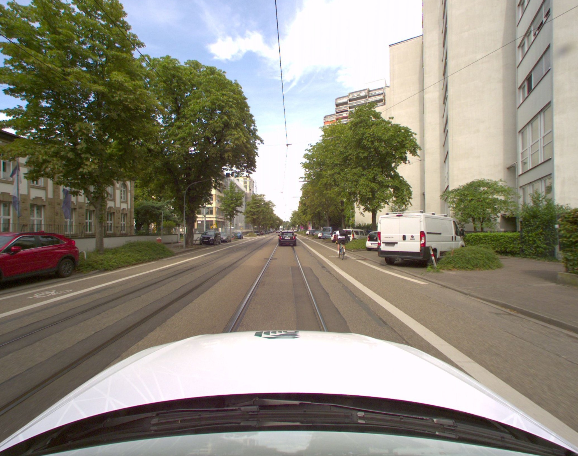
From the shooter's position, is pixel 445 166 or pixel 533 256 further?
pixel 445 166

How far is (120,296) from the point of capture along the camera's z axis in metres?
6.18

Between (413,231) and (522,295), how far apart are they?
509 centimetres

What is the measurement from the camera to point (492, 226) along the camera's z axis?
18282 millimetres

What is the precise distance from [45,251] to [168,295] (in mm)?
5683

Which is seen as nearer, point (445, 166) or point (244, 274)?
point (244, 274)

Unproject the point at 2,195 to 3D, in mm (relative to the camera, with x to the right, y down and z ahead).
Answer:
(-19043, -2101, 16850)

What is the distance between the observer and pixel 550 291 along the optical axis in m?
6.72

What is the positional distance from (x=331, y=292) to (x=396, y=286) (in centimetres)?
229

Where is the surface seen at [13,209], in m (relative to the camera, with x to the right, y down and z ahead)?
(-19.17, -1.24, 17.72)

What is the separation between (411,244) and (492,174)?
15.0 metres

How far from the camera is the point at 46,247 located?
8638 mm

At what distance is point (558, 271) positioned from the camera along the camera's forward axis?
25.1 ft

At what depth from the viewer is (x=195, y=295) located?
6.31 m

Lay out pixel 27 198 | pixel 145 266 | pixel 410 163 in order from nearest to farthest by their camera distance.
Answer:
pixel 145 266 → pixel 27 198 → pixel 410 163

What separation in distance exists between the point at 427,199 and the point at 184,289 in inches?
1069

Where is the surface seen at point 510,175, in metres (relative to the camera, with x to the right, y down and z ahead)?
(16.11, -3.79, 20.90)

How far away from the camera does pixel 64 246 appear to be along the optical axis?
9.35 metres

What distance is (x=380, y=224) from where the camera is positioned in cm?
1233

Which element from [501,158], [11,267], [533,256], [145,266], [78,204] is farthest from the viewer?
[78,204]

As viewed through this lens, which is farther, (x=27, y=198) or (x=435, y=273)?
(x=27, y=198)

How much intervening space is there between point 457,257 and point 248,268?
8.17 metres

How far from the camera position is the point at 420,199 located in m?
35.1
